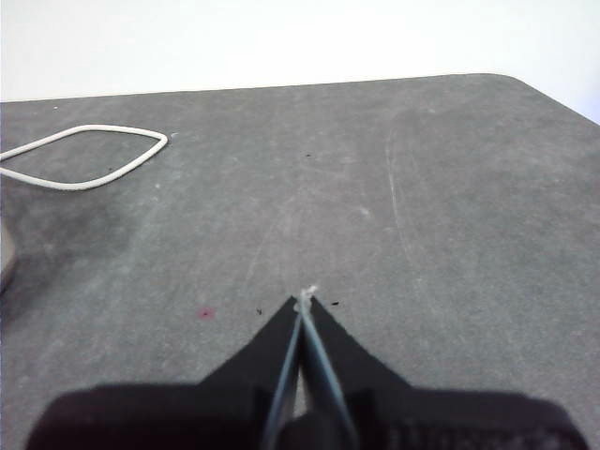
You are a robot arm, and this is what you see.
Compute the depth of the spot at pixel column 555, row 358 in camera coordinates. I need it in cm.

Approximately 25.1 cm.

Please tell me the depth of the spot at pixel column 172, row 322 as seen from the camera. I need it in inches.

Maybe 11.1 in.

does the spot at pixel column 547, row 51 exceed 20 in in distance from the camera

Yes

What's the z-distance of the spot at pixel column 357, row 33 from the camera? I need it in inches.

It's roughly 27.0 in from the lens.

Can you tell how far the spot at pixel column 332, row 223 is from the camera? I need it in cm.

Around 37.5 cm.

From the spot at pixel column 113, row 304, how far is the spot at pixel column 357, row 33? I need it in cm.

Close to 57.4 cm.

